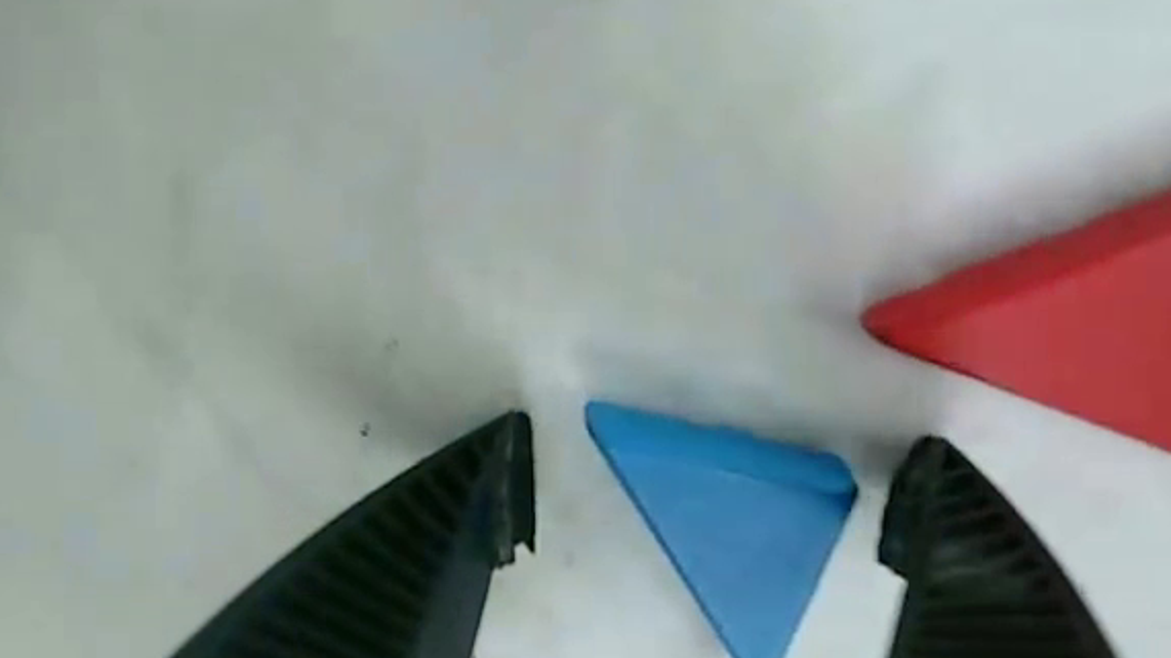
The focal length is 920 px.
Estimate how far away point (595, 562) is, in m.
0.13
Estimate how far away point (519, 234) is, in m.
0.11
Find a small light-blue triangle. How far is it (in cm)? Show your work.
Location: (731, 515)
Edge pixels: (668, 555), (829, 453)
Apparent size = sqrt((829 - 668)^2 + (555 - 453)^2) = 191 px
True size ≈ 2.5 cm
Depth = focal length * true size / apparent size = 920 * 2.5 / 191 = 12.0 cm
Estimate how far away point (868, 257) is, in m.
0.11
